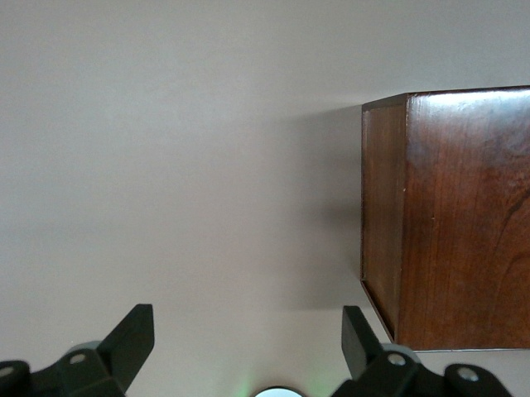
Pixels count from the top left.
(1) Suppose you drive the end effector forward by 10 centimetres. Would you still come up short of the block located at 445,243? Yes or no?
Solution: yes
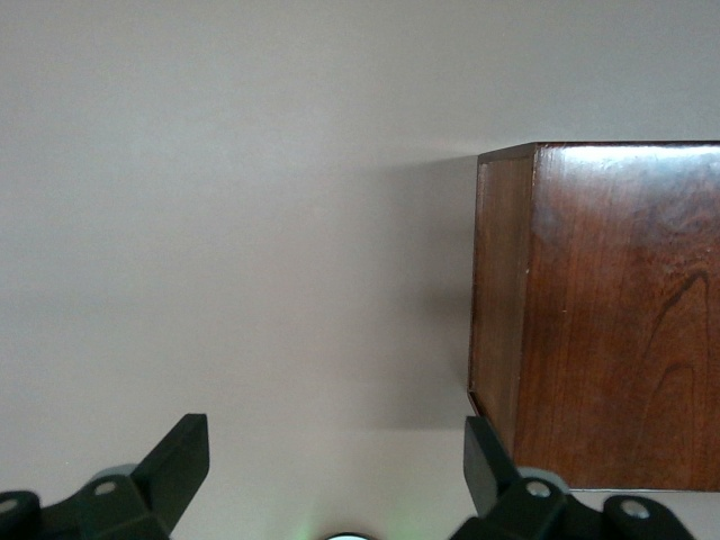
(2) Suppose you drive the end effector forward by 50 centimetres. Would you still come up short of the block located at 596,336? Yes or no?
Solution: no
